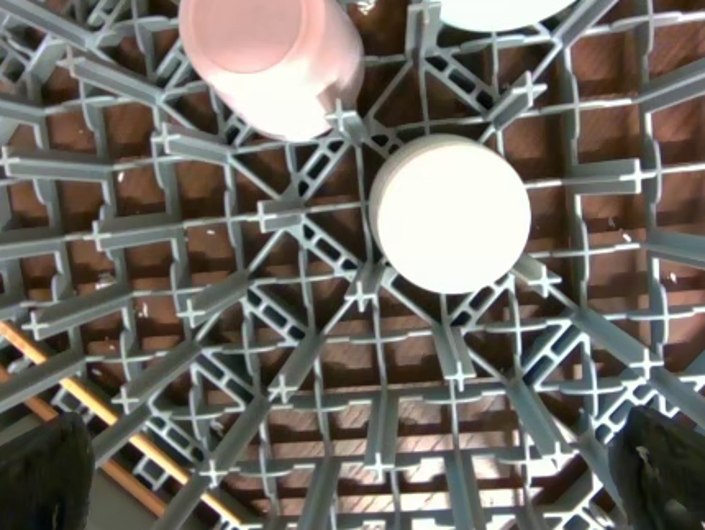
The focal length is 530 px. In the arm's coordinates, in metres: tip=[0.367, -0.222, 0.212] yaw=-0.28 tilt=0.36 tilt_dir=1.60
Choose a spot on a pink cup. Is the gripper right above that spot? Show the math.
Pink cup: at (274, 48)
Going straight down, the gripper lands at: (387, 293)
Gap right in the image ~ -0.039 m
Gap up in the image ~ 0.103 m
Image right, in the arm's axes = (cos(yaw), sin(yaw)) = (cos(-0.28), sin(-0.28)) = (0.961, -0.276)
Image up, in the arm's axes = (-sin(yaw), cos(yaw)) = (0.276, 0.961)
Move = gap right * image right + gap up * image up = -0.039 * (0.961, -0.276) + 0.103 * (0.276, 0.961) = (-0.009, 0.110) m
Goal = tip + move = (0.367, -0.222) + (-0.009, 0.110) = (0.358, -0.112) m
Distance to move = sqrt((-0.009)**2 + 0.110**2) = 0.110 m
Lined up (within 0.02 m)? 0.110 >= 0.02, so no
